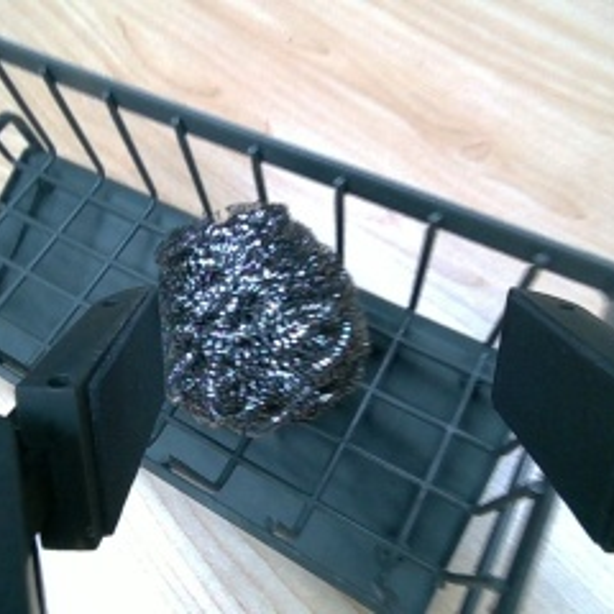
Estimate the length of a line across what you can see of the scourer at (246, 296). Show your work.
True size ≈ 5.2 cm
Edges: (223, 222), (287, 424)
Size in pixels = √((287 - 223)² + (424 - 222)²) = 212 px
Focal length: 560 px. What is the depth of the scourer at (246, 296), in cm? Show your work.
Depth = focal length · true size / size in pixels = 560 · 5.2 / 212 = 13.7 cm
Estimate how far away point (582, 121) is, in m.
0.271
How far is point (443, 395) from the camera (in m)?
0.184
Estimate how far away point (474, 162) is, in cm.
26.7
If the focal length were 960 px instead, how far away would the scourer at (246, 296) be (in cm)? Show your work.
Depth = focal length · true size / size in pixels = 960 · 5.2 / 212 = 23.5 cm
